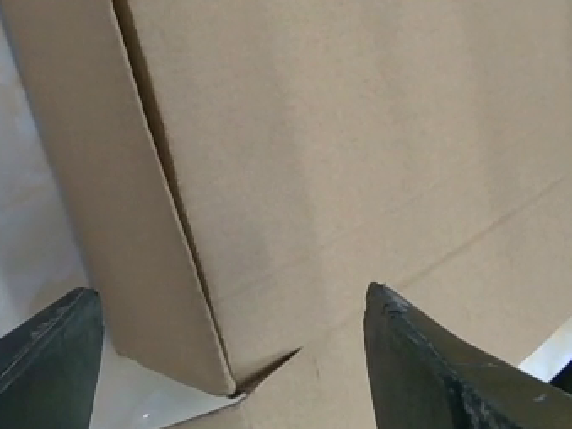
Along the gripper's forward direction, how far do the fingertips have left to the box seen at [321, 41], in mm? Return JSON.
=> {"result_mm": 77}
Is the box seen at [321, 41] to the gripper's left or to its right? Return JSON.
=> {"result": "right"}
